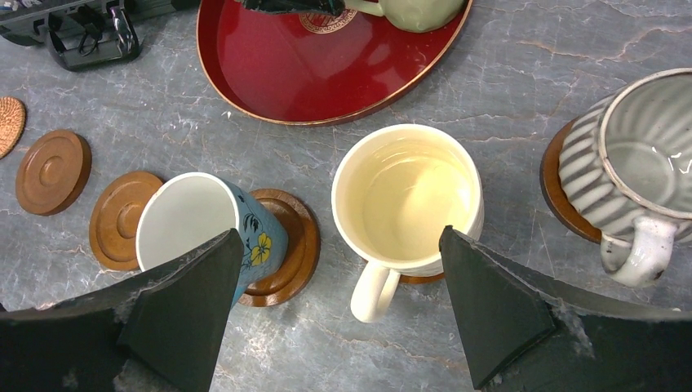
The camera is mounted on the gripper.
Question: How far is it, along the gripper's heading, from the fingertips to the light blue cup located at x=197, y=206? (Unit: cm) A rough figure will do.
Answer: The light blue cup located at x=197, y=206: 8 centimeters.

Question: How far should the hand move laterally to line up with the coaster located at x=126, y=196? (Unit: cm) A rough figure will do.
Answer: 24 centimeters left.

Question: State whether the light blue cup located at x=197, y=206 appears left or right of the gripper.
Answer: Should be left.

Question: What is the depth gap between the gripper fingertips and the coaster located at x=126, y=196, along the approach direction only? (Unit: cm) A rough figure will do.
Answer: 17 centimeters more.

